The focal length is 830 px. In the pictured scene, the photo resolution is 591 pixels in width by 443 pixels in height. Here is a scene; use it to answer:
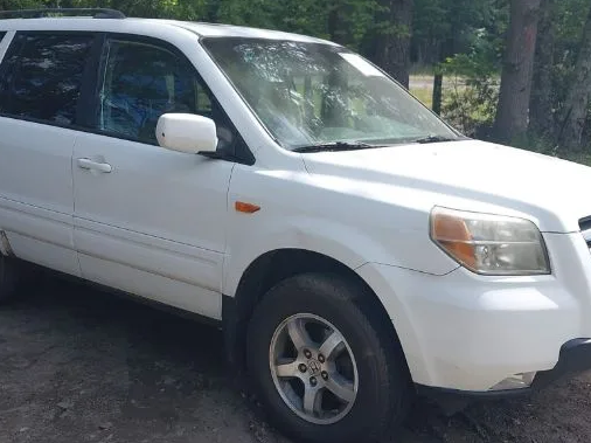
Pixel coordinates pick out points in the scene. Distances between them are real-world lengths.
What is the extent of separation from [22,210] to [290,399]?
226cm

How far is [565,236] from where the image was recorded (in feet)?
11.6

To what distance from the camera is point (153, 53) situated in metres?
4.70

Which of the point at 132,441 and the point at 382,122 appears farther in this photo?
the point at 382,122

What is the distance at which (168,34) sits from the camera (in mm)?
4633

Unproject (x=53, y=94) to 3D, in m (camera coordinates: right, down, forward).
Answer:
(-1.51, -0.79, 5.14)

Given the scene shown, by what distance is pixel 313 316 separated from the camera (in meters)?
3.81

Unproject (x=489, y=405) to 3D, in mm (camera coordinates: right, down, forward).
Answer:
(1044, 986, 4510)

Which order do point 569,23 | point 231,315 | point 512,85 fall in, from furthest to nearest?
point 569,23, point 512,85, point 231,315

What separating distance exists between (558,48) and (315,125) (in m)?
16.5

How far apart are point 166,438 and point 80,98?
2121 millimetres

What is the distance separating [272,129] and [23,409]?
1955mm

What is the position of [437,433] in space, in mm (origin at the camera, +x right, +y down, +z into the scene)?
(712, 1063, 4205)

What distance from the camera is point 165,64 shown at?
462cm

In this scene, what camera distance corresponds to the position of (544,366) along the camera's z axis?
3466 millimetres

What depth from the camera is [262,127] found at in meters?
4.14

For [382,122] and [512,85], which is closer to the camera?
[382,122]

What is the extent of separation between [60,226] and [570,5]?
16.9m

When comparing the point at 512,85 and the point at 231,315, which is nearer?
the point at 231,315

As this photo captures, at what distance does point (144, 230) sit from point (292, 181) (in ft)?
3.38

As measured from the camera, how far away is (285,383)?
4.03 metres

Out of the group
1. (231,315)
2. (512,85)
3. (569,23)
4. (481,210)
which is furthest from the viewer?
(569,23)

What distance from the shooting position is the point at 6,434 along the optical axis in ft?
13.2
